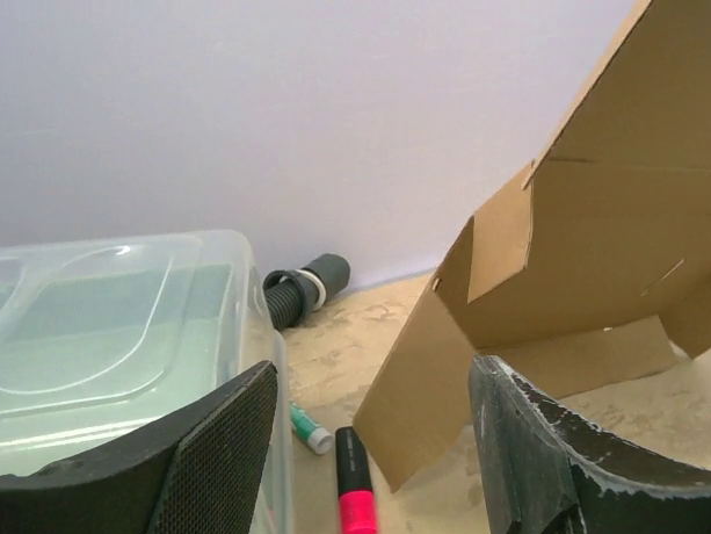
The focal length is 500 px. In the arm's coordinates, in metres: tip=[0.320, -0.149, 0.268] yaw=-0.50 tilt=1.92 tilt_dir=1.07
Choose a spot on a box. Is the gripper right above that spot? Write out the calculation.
Box: pixel (650, 238)
Where the gripper would land: below the picture
Gap right in the picture ≈ 0.186 m
Gap up in the picture ≈ 0.216 m
Picture right, in the arm's axes = (cos(yaw), sin(yaw)) = (cos(-0.50), sin(-0.50)) = (0.878, -0.479)
Picture up, in the arm's axes = (-sin(yaw), cos(yaw)) = (0.479, 0.878)
Move = gap right × picture right + gap up × picture up = 0.186 × (0.878, -0.479) + 0.216 × (0.479, 0.878) = (0.267, 0.101) m
Target = tip + move = (0.320, -0.149) + (0.267, 0.101) = (0.587, -0.048) m
Distance to move = √(0.267² + 0.101²) = 0.285 m
Lined up (within 0.02 m)? 0.285 ≥ 0.02, so no
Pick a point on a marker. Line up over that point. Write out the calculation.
Marker: pixel (311, 434)
Where the gripper would land: below the picture
Gap right in the picture ≈ -0.077 m
Gap up in the picture ≈ 0.203 m
Picture right, in the arm's axes = (cos(yaw), sin(yaw)) = (cos(-0.50), sin(-0.50)) = (0.878, -0.479)
Picture up, in the arm's axes = (-sin(yaw), cos(yaw)) = (0.479, 0.878)
Move = gap right × picture right + gap up × picture up = -0.077 × (0.878, -0.479) + 0.203 × (0.479, 0.878) = (0.030, 0.215) m
Target = tip + move = (0.320, -0.149) + (0.030, 0.215) = (0.350, 0.066) m
Distance to move = √(0.030² + 0.215²) = 0.217 m
Lined up before the move (within 0.02 m)? 0.217 ≥ 0.02, so no
